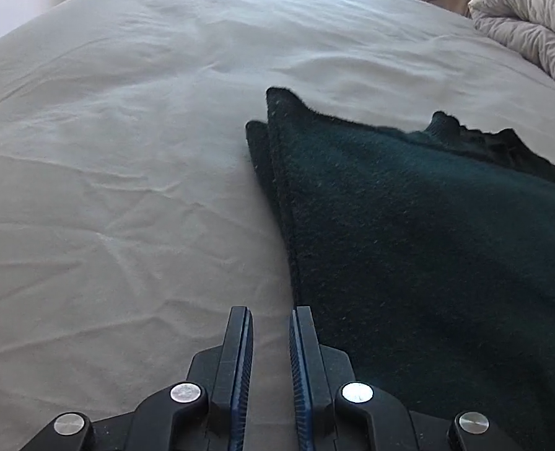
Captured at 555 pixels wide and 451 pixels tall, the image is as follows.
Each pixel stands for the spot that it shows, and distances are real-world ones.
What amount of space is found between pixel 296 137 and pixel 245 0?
50.7 centimetres

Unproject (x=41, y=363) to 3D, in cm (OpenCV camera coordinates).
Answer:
(-9.5, 5.6, 12.6)

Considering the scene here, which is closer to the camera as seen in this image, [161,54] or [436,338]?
[436,338]

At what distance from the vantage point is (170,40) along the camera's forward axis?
0.38 m

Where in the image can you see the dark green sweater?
(467, 254)

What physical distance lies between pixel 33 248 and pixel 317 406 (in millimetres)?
158

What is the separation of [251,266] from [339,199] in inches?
2.25

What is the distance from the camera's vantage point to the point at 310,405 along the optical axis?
2.96 inches

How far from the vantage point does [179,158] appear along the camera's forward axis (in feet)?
0.76

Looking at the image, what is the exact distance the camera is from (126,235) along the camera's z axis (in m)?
0.18

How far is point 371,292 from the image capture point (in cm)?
15.9

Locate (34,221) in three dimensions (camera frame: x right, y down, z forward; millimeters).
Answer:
(-128, -2, 172)

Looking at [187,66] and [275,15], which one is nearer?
[187,66]

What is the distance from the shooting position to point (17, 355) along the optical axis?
0.12 m

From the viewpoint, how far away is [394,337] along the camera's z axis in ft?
0.47

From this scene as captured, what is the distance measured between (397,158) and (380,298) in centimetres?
11.7

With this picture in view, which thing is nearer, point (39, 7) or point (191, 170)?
point (191, 170)

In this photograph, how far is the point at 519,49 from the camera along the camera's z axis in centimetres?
101.9
